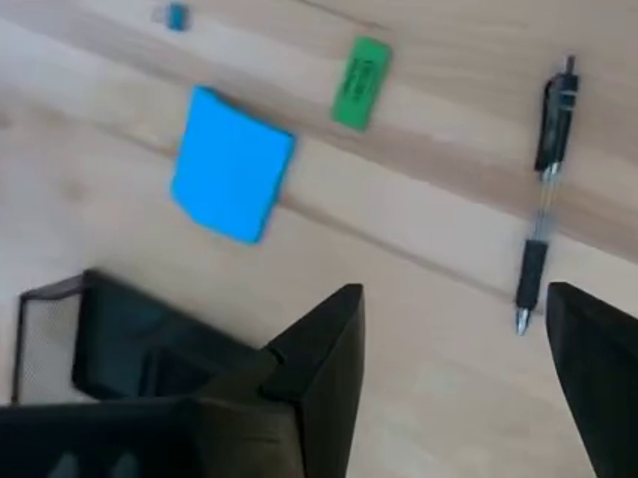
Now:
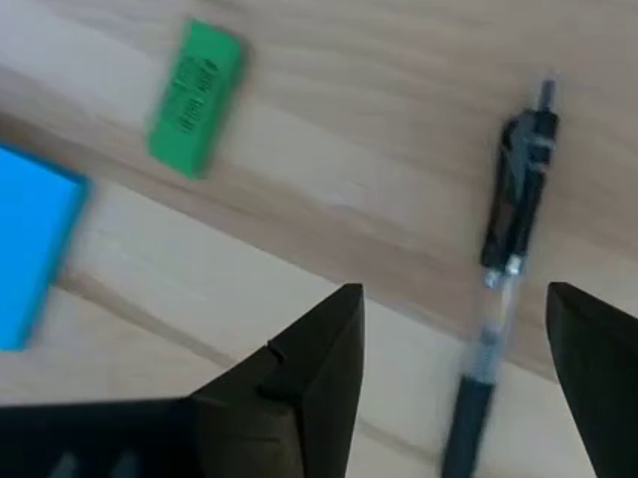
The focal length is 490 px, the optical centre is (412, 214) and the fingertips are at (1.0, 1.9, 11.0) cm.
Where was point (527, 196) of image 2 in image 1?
[559, 126]
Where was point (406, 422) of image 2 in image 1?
[489, 273]
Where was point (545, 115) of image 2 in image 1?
[569, 76]
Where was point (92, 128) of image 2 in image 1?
[300, 107]
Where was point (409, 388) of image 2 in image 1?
[492, 251]
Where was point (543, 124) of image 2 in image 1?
[569, 82]
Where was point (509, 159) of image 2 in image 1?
[548, 104]
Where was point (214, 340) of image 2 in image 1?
[374, 230]
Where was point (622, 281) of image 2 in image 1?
[623, 175]
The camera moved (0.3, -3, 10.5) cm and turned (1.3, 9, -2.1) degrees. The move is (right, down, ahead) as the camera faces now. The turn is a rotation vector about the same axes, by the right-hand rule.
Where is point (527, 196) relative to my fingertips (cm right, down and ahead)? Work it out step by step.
Match in image 1: (559, 126)
Lens distortion: small
With the camera's turn undone = (559, 126) rotated by (-1.3, -9, 2.1) degrees = (481, 144)
Shift in y = 144 − 196 = -52 px
Pixels from centre = 144 − 214 = -70 px
Depth = (focal length × move down − pixels from centre × move ahead) / shift = (490 × (-3) − (-70) × 10.5) / (-52) = (-1470 − (-735)) / (-52) = -735 / (-52) = 14.1 cm
Right of the camera = (x − centre x) × depth / focal length = (527 − 412) × 14.1 / 490 = 3.3 cm
Down from the camera = (y − centre y) × depth / focal length = (196 − 214) × 14.1 / 490 = -0.5 cm
From the fingertips = (right, down, depth) − fingertips = (3.3, -0.5, 14.1) − (1.0, 1.9, 11.0) = (2.3, -2.4, 3.1) cm
Would the fingertips close on that exact spot? no
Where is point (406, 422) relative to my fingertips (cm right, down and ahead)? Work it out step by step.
Match in image 1: (489, 273)
Lens distortion: small
With the camera's turn undone = (489, 273) rotated by (-1.3, -9, 2.1) degrees = (409, 285)
Shift in y = 285 − 422 = -137 px
Pixels from centre = 285 − 214 = 71 px
Depth = (focal length × move down − pixels from centre × move ahead) / shift = (490 × (-3) − 71 × 10.5) / (-137) = (-1470 − 745.5) / (-137) = -2215.5 / (-137) = 16.2 cm
Right of the camera = (x − centre x) × depth / focal length = (406 − 412) × 16.2 / 490 = -0.2 cm
Down from the camera = (y − centre y) × depth / focal length = (422 − 214) × 16.2 / 490 = 6.9 cm
From the fingertips = (right, down, depth) − fingertips = (-0.2, 6.9, 16.2) − (1.0, 1.9, 11.0) = (-1.2, 5.0, 5.2) cm
Would the fingertips close on that exact spot? no
